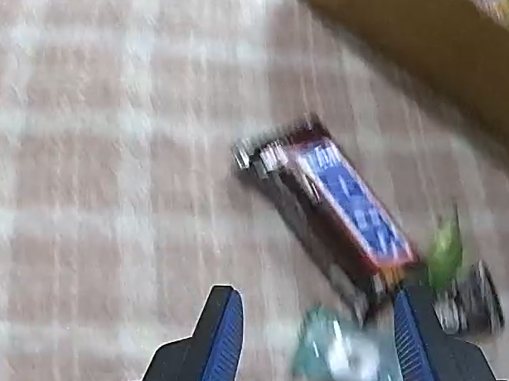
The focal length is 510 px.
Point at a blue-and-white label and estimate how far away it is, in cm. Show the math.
Location: (321, 161)
Edges: (309, 145), (400, 264)
Size in pixels = √((400 - 309)² + (264 - 145)²) = 150 px
Physical size ≈ 5.3 cm
Depth = focal length · physical size / size in pixels = 510 · 5.3 / 150 = 18.0 cm
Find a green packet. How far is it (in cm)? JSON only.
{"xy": [339, 352], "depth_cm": 16.7}
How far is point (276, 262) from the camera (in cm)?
17.8
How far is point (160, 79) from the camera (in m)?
0.19
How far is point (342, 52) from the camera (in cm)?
23.2
